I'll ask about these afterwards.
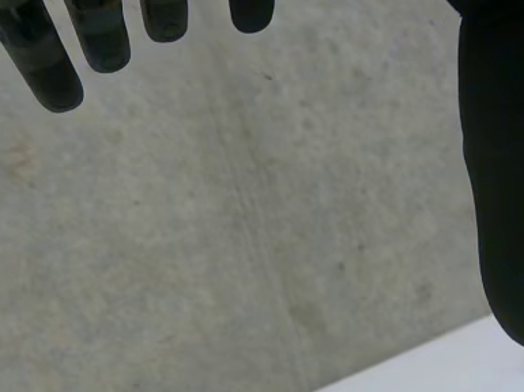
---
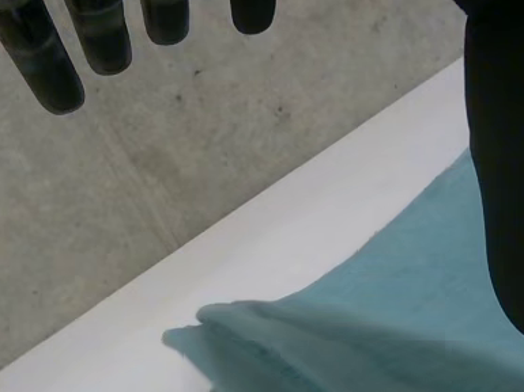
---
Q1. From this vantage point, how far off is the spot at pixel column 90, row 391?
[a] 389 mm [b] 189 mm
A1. [a]

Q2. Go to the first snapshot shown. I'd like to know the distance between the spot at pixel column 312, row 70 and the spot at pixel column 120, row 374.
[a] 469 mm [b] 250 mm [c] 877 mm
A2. [a]

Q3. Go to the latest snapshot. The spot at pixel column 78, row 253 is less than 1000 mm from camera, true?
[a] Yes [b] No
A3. [a]

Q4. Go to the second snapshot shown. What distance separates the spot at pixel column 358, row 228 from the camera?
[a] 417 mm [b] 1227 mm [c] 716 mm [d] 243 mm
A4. [a]

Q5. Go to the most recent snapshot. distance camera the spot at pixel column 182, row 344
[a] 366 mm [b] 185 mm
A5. [a]

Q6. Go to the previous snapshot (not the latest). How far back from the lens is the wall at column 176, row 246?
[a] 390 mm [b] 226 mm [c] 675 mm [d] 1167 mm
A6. [c]

